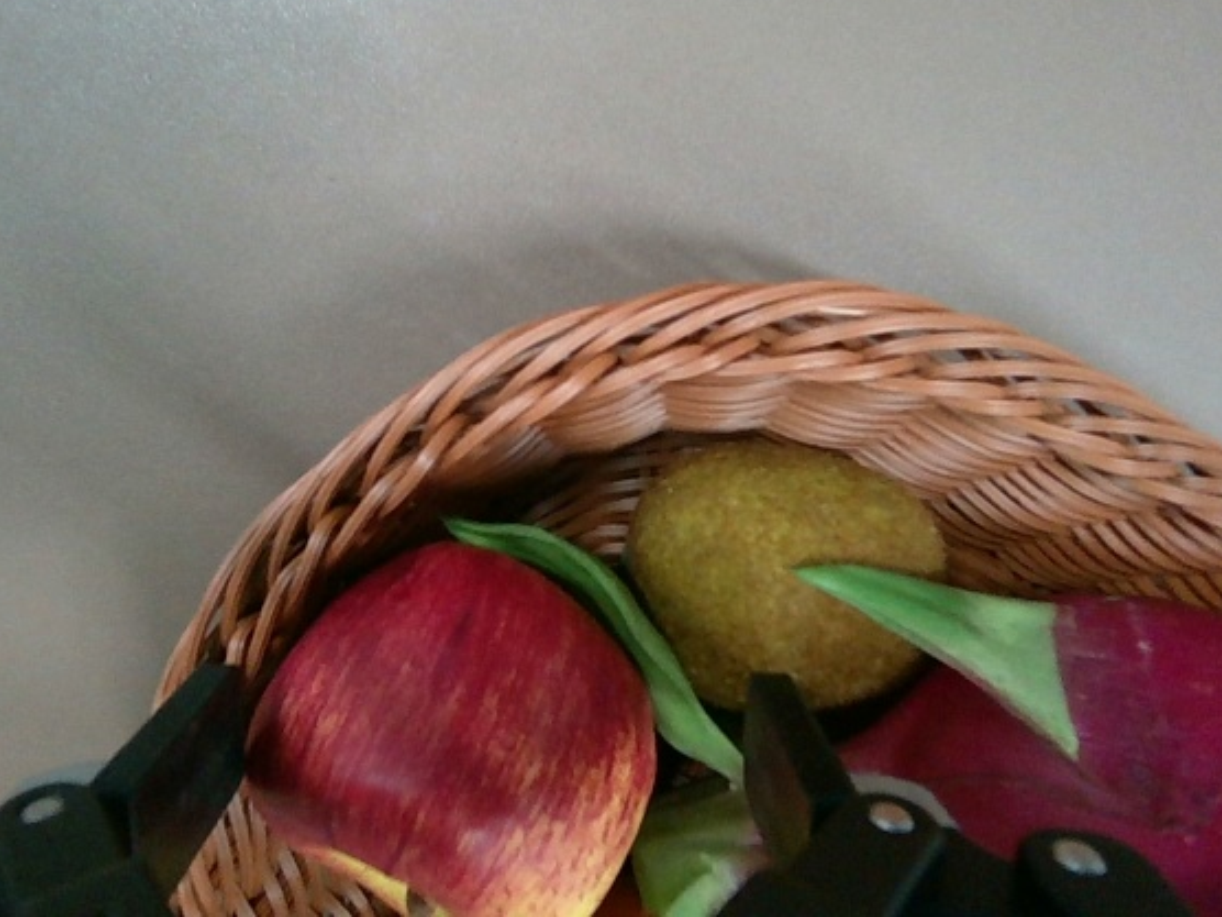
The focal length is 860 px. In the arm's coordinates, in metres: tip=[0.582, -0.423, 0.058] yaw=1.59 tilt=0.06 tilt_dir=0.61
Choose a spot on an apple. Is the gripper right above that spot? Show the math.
Apple: pixel (451, 746)
Where the gripper would land: (496, 720)
Gap right in the image ≈ -0.006 m
Gap up in the image ≈ 0.013 m (measured in the arm's xy plane; from this camera angle, the point appears below the landing spot)
Image right, in the arm's axes = (cos(yaw), sin(yaw)) = (cos(1.59), sin(1.59)) = (-0.019, 1.000)
Image up, in the arm's axes = (-sin(yaw), cos(yaw)) = (-1.000, -0.019)
Move = gap right × image right + gap up × image up = -0.006 × (-0.019, 1.000) + 0.013 × (-1.000, -0.019) = (-0.013, -0.006) m
Target = tip + move = (0.582, -0.423) + (-0.013, -0.006) = (0.569, -0.429) m
Distance to move = √((-0.013)² + (-0.006)²) = 0.014 m
Lined up (within 0.02 m)? 0.014 < 0.02, so yes
